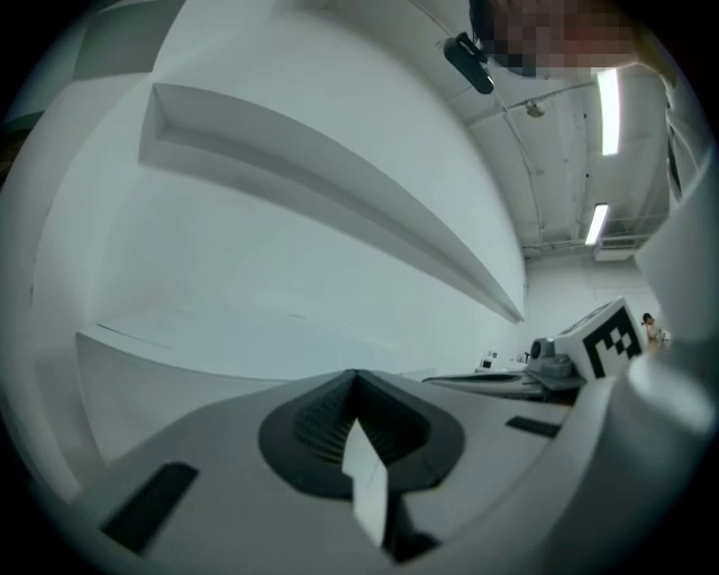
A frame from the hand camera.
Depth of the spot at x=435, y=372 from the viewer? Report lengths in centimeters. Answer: Approximately 86cm.
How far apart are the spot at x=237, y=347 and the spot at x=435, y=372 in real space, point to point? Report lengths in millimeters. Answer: I get 959mm.
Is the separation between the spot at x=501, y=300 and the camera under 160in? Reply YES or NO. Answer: YES
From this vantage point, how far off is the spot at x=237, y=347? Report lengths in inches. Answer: Roughly 14in.
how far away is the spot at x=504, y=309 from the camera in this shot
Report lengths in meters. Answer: 2.03m from the camera.
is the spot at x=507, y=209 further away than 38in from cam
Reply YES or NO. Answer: YES
